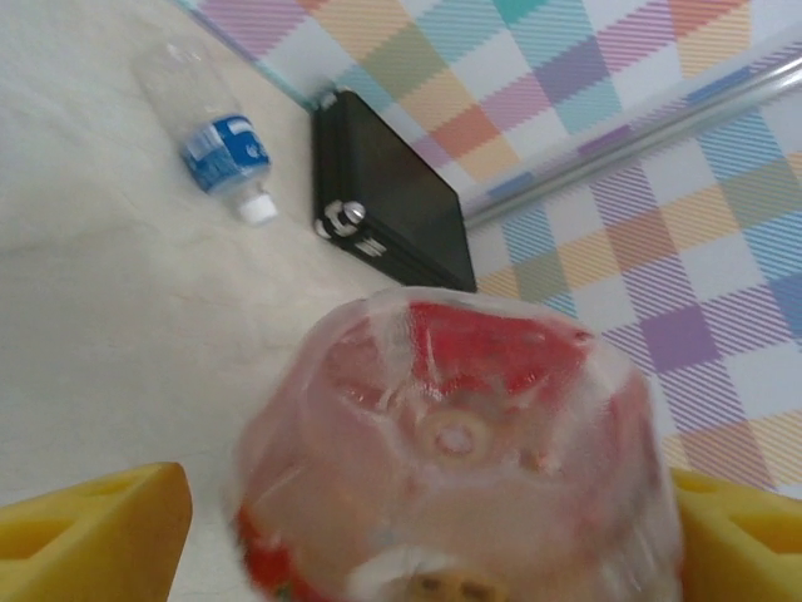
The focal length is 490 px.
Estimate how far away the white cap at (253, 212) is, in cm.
43.1
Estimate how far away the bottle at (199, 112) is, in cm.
42.8
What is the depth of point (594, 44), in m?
0.667
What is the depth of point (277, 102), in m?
0.593
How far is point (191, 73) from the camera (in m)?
0.410
